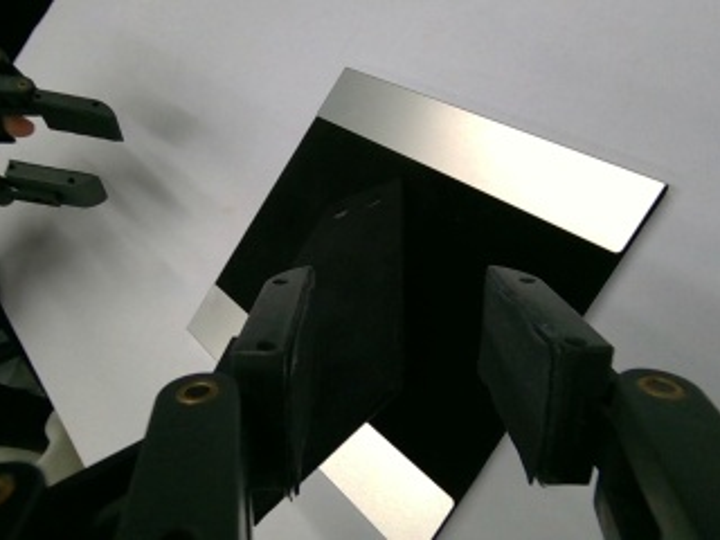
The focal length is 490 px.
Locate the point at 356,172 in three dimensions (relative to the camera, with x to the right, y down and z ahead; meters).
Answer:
(-0.002, -0.046, 0.229)

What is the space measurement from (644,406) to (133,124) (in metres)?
0.35

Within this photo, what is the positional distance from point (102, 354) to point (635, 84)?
0.31m

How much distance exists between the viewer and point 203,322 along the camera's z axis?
0.26m

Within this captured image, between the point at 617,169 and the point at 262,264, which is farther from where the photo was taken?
the point at 262,264

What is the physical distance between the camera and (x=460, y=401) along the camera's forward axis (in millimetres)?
181

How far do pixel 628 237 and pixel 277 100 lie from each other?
0.19m

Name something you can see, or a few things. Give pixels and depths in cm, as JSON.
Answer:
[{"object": "plate", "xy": [525, 246], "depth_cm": 18.3}]

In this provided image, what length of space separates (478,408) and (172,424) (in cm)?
13.7

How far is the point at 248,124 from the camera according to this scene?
11.05 inches

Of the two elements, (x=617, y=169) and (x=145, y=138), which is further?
(x=145, y=138)

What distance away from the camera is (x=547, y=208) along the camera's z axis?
18.3 centimetres

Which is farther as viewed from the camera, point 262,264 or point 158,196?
point 158,196

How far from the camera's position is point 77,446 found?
287 millimetres

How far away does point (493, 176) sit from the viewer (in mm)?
196

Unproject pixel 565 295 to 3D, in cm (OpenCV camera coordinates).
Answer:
(7.3, 0.9, 17.2)

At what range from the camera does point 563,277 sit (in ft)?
0.57

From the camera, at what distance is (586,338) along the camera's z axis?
7.1 centimetres
